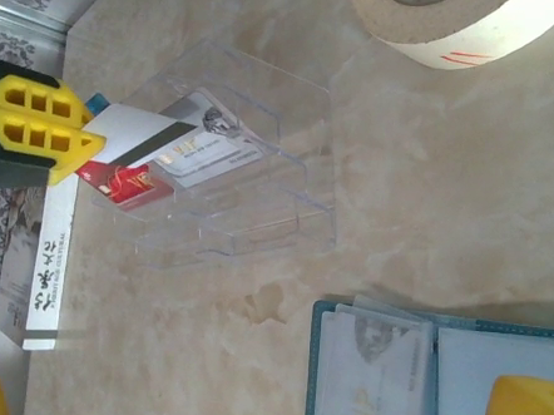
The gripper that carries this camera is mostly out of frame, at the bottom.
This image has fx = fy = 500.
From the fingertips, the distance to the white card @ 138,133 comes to 21 centimeters.
